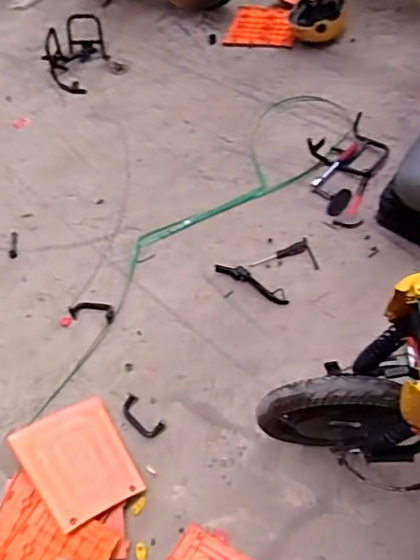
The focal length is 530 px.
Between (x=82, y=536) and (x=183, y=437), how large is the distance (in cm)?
35.7

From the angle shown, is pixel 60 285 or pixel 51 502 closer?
pixel 51 502

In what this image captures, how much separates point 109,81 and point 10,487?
6.377ft

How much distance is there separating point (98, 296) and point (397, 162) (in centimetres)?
122.0

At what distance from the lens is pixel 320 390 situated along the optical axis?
1110mm

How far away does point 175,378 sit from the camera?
1.580 m

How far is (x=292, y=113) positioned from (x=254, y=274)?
90.9cm

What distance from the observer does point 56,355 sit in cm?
166.2

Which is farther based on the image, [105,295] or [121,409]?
[105,295]

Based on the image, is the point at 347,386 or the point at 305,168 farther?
the point at 305,168

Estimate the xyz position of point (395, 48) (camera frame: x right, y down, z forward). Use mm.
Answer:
(853, -1060, 2535)

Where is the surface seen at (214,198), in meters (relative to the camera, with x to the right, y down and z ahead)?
(0.018, -0.303, 2.029)

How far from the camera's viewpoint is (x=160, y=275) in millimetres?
1822

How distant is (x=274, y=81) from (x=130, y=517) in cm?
196.6

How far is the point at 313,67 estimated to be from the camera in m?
2.568

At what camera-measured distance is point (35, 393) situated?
1.583 meters

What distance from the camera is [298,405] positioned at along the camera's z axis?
1131 mm

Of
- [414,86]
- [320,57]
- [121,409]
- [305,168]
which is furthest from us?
[320,57]

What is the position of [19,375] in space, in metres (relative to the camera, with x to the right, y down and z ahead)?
(-0.588, 0.296, 1.631)

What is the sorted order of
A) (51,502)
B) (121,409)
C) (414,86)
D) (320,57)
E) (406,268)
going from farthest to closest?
(320,57) → (414,86) → (406,268) → (121,409) → (51,502)

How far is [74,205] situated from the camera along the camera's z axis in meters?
2.063

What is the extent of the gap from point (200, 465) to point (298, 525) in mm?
293

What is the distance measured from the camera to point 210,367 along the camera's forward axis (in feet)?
5.244
